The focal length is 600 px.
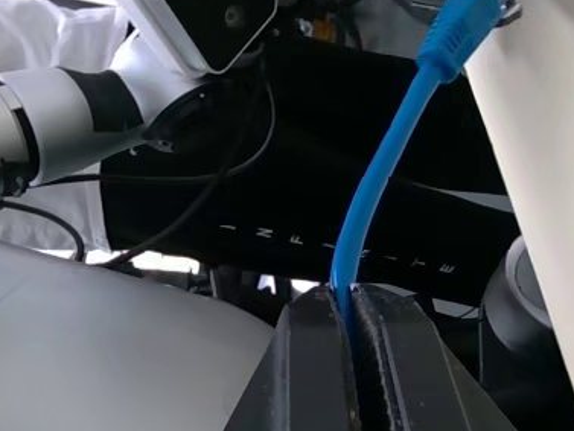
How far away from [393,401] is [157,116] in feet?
0.95

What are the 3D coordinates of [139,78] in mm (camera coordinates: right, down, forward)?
(-81, -74, 329)

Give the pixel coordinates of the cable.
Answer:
(381, 171)

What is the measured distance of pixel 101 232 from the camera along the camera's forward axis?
740mm

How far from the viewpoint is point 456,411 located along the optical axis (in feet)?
0.21

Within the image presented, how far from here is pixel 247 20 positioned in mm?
225

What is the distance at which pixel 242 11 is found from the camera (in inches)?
8.78

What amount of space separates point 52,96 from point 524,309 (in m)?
0.28

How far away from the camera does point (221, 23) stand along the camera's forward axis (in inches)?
8.63

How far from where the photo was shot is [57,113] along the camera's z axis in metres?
0.31

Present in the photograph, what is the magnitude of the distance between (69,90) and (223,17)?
0.13 metres

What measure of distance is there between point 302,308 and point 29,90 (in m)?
0.27

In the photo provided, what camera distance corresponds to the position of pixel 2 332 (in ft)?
0.68

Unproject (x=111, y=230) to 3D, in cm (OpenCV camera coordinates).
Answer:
(-21.9, 2.0, 74.5)

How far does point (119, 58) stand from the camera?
0.34 m
